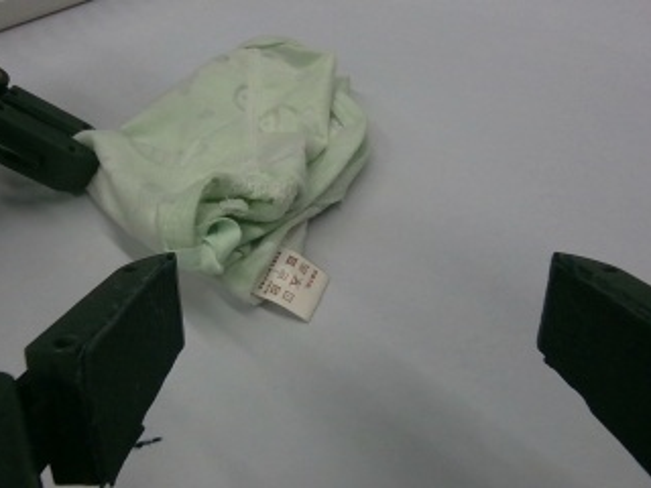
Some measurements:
Please give distance of the white label @ (x=298, y=285) from the cloth @ (x=239, y=153).

2.4 inches

The spot at (x=444, y=395) to the spot at (x=515, y=428), how far?

0.8 inches

is the white label @ (x=298, y=285) further away than 20 inches from cam

no

Report the depth value at the cloth @ (x=239, y=153).

6.9 inches

Pick the farther one: the spot at (x=15, y=257) or the spot at (x=590, y=279).

the spot at (x=15, y=257)

Give me the difference in range between the spot at (x=84, y=171) and the spot at (x=515, y=428), the first being farther.

2.0 inches

Is the spot at (x=202, y=405) more than 3 inches from where the picture was taken?

yes

